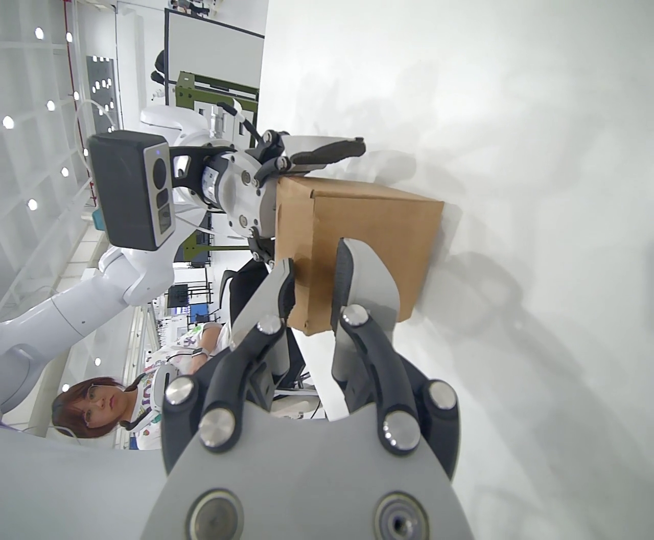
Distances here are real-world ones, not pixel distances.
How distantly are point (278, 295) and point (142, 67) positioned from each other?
6698 mm

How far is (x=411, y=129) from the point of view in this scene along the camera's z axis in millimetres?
168

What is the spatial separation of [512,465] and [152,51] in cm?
673.8

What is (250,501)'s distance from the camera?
0.043m

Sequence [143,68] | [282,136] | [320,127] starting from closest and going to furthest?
[282,136]
[320,127]
[143,68]

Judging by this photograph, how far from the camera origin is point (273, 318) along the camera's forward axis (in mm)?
88

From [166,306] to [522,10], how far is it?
266.50 inches

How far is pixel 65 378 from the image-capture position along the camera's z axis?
4027mm

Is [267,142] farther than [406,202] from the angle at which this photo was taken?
Yes

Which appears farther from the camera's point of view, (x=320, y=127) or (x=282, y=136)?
(x=320, y=127)

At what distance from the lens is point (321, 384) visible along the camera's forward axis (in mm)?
340

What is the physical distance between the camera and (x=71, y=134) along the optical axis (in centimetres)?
478.4

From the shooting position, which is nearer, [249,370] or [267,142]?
[249,370]

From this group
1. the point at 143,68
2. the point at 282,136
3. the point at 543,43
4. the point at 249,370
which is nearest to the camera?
the point at 249,370

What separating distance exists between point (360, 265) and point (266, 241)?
129mm

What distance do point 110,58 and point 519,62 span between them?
23.334 feet

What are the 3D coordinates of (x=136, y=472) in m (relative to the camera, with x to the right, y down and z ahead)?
(-0.261, 0.311, 0.317)

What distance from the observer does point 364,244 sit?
0.112 metres

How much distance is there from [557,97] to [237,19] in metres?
4.082

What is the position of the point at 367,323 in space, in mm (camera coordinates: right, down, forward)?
(17, 23, 85)

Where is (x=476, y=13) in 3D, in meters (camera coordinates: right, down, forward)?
(0.087, -0.133, 0.119)

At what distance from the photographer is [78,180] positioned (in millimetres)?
5132

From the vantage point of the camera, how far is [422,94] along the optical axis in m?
0.157
